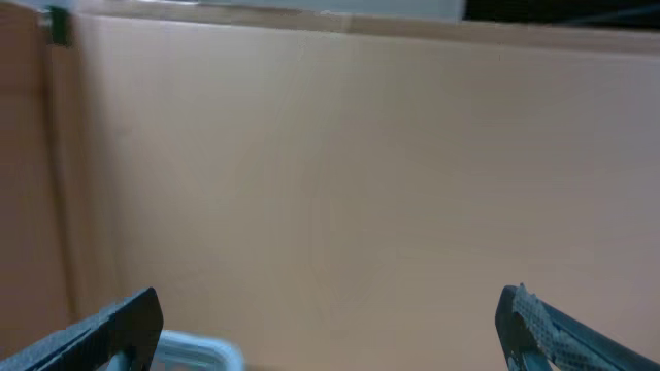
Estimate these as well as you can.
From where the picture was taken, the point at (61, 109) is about 610 mm away.
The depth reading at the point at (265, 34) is 608 mm.
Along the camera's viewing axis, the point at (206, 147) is 664 mm out.
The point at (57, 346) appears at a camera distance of 65 mm.
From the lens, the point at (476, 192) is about 621 mm away.
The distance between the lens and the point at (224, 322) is 755 mm.
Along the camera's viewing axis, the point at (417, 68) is 593 mm out.
